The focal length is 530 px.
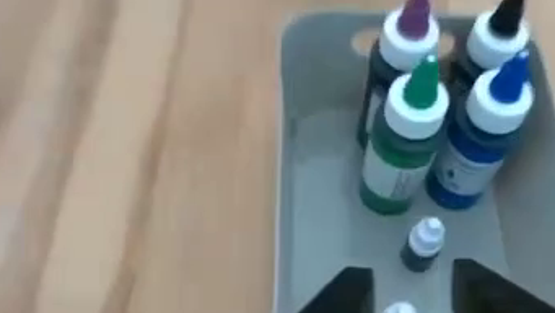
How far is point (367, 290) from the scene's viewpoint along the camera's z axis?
0.086m

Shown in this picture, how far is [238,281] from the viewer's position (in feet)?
0.952

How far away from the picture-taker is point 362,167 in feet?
1.051

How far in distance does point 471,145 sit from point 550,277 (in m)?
0.075

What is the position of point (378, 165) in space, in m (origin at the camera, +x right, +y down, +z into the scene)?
(0.052, 0.005, 0.265)

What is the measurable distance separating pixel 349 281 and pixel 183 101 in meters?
0.277

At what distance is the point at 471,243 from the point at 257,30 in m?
0.206

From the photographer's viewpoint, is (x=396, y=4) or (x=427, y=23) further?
(x=396, y=4)

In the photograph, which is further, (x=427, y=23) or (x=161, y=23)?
(x=161, y=23)

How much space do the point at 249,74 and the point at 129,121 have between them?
0.081m

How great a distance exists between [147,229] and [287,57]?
123mm

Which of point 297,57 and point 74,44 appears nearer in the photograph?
point 297,57

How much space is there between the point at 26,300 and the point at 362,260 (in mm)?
176

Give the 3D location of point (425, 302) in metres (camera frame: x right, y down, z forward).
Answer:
(0.081, 0.080, 0.276)

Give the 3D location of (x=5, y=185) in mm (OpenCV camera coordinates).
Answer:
(-152, 17, 326)

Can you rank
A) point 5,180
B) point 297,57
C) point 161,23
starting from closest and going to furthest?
1. point 297,57
2. point 5,180
3. point 161,23

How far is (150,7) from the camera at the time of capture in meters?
0.394

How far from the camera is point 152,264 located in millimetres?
298

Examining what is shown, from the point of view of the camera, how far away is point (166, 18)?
38.8cm

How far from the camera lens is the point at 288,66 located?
0.288m

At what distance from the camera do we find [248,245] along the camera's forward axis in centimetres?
30.0

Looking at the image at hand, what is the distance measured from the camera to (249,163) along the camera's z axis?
32.7cm

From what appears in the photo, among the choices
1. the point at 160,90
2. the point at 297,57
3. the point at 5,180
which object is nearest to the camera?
the point at 297,57
